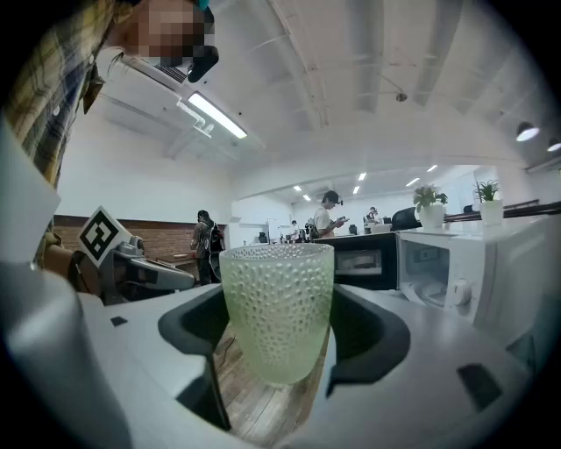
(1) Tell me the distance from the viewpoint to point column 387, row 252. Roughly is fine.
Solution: 0.4 m
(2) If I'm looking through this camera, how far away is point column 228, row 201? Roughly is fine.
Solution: 3.7 m
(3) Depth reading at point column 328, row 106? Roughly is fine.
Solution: 2.1 m
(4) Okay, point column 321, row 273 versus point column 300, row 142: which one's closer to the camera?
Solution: Point column 321, row 273
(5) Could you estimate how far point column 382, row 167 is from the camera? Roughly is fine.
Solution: 2.4 m
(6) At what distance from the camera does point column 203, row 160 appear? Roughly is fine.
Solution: 3.1 m
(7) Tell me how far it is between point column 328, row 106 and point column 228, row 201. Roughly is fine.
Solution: 3.5 m
